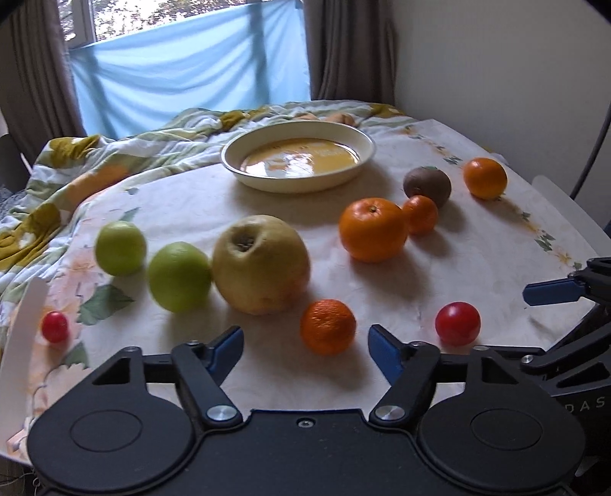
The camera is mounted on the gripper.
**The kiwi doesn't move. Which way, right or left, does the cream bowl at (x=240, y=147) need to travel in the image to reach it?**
right

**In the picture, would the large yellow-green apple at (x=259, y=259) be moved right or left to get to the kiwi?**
right

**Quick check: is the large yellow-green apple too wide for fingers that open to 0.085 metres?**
no

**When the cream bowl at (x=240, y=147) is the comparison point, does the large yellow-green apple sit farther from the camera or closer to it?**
closer

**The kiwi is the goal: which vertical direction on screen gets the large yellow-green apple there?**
up

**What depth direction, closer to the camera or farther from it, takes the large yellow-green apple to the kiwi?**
farther

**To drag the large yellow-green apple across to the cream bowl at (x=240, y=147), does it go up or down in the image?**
up

